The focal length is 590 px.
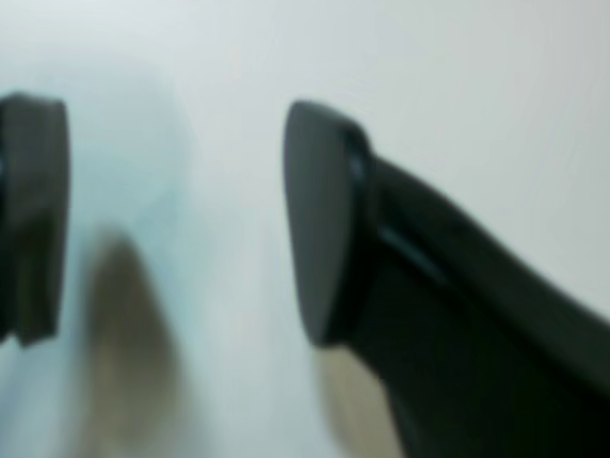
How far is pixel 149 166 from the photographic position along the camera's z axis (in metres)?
0.148

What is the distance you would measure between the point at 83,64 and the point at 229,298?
7.2cm

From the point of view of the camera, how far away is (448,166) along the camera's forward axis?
16.4 centimetres

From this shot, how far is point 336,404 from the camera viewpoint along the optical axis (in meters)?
0.158

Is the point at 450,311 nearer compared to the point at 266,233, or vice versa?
the point at 450,311

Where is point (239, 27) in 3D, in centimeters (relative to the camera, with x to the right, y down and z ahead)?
(-1.7, -5.3, 15.2)

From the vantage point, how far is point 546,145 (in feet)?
0.555

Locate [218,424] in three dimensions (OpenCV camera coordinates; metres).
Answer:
(-0.023, 0.050, 0.152)

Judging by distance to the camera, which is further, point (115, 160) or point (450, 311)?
point (115, 160)

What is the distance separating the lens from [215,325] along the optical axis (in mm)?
152

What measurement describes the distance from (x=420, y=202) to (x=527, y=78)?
0.098 m

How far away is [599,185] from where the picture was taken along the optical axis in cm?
17.2

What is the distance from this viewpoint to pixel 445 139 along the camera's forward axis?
0.537 feet

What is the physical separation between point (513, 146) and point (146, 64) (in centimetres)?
9.9

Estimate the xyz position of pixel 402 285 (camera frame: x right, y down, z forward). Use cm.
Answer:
(1.2, 0.7, 8.3)

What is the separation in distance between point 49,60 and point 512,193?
0.414ft

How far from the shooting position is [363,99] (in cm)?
15.9

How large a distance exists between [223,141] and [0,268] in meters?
0.083

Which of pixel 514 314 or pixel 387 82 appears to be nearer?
pixel 514 314

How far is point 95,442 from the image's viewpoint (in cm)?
14.6
